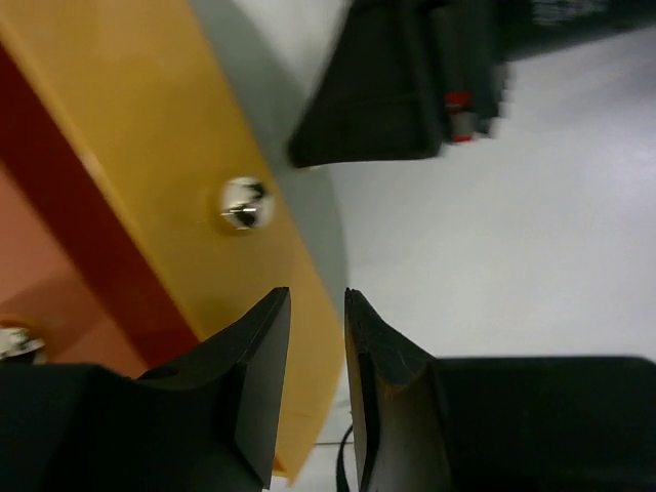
estimated 3D distance, point (436, 437) to point (27, 297) - 14 centimetres
3D distance between point (240, 460) and point (322, 47) - 23 centimetres
point (345, 174) distance from lens - 28 centimetres
point (322, 47) depth from viewpoint - 24 centimetres
z offset point (27, 297) from point (436, 437) - 10 centimetres
point (240, 460) depth estimate - 7 centimetres
farthest of point (182, 272) and point (230, 329) - Point (182, 272)
